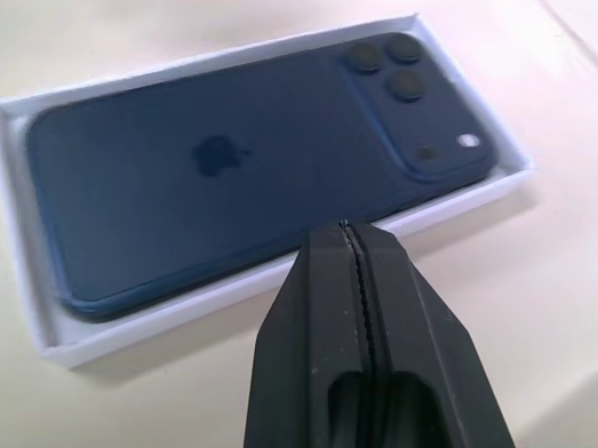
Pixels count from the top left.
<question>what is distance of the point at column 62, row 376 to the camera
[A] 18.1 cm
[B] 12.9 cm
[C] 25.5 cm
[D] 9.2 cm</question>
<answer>[B]</answer>
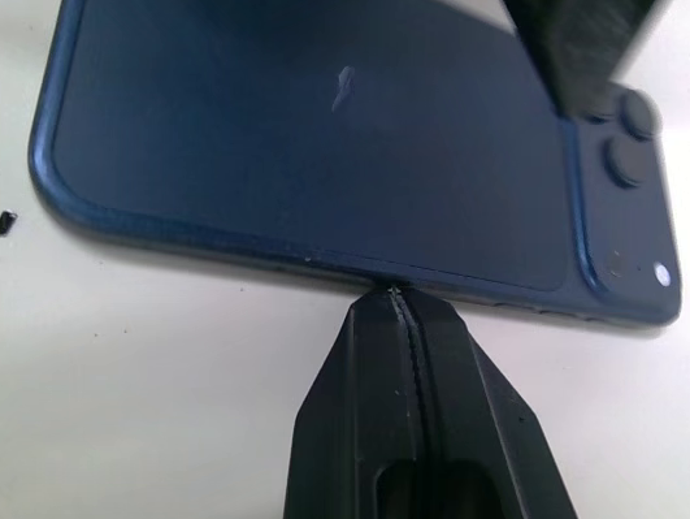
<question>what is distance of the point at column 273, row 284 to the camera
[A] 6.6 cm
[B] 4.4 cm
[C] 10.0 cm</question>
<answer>[C]</answer>
